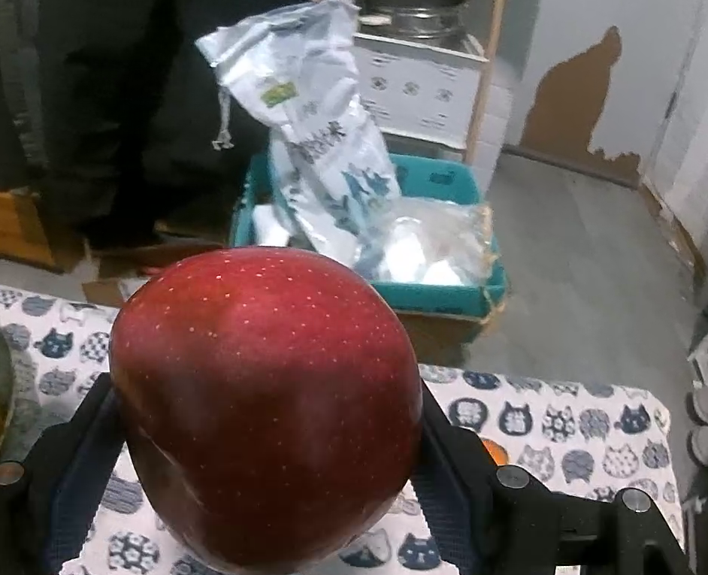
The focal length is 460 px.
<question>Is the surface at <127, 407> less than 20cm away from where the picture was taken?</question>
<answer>Yes</answer>
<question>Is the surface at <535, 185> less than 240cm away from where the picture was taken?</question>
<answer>Yes</answer>
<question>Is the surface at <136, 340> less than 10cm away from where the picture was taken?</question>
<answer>Yes</answer>
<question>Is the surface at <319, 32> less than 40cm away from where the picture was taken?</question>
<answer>No</answer>
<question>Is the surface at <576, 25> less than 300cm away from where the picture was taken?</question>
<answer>Yes</answer>
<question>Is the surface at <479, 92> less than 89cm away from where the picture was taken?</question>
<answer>Yes</answer>
